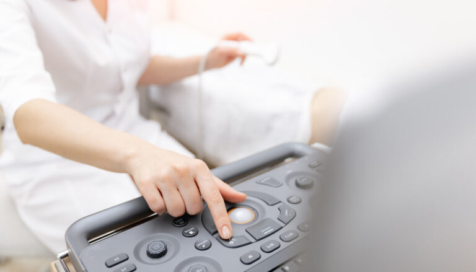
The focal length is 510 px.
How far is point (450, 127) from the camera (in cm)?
31.3
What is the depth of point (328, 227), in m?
0.328
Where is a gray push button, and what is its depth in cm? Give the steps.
Position in the image: (263, 197)
Edges: (242, 191), (280, 201)
Apparent size = √((280 - 242)² + (201 - 191)²) = 39 px
Real size ≈ 4.4 cm
Depth = focal length × real size / apparent size = 510 × 4.4 / 39 = 57.5 cm
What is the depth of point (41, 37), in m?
0.807
